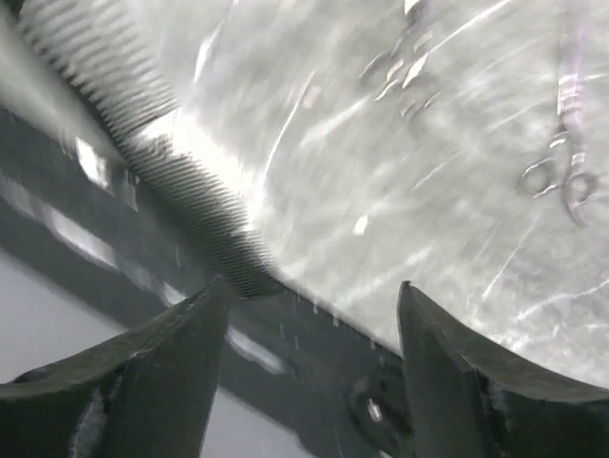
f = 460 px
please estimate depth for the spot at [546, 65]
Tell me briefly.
Maybe 13.0 in.
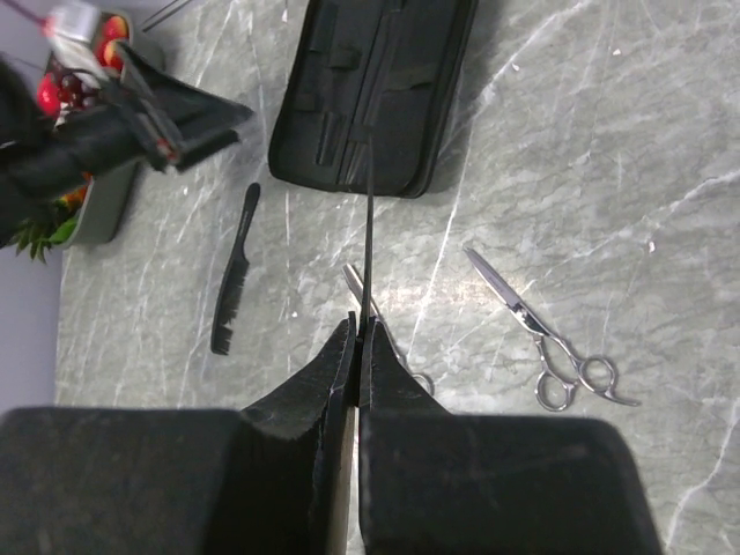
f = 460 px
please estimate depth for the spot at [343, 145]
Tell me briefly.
Maybe 18.1 in.
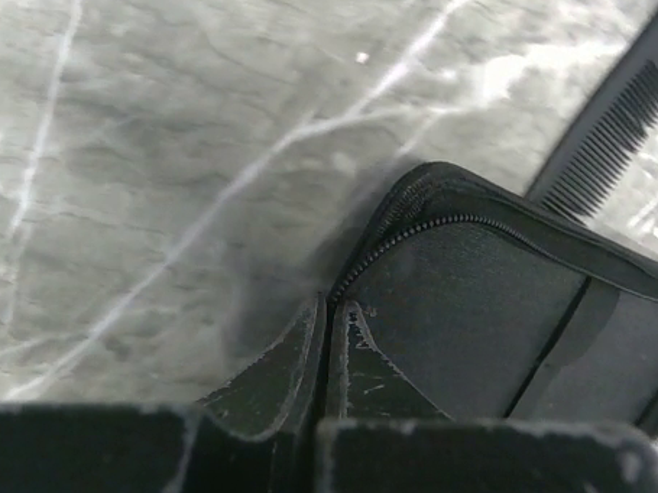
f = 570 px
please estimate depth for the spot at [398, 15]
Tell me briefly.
Maybe 5.8 in.
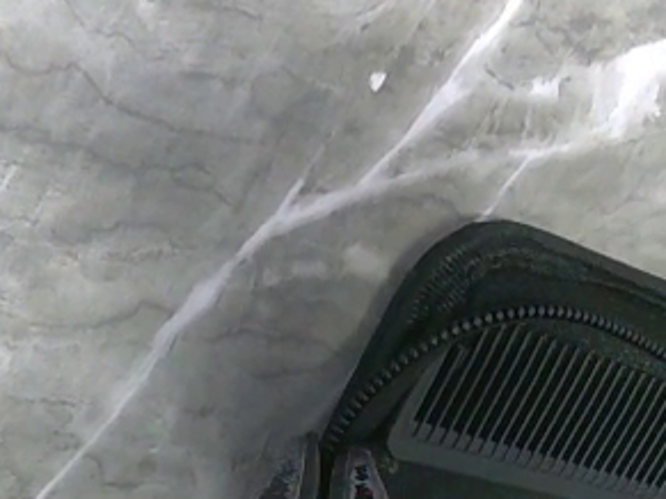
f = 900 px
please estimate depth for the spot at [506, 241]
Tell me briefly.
Maybe 6.0 in.
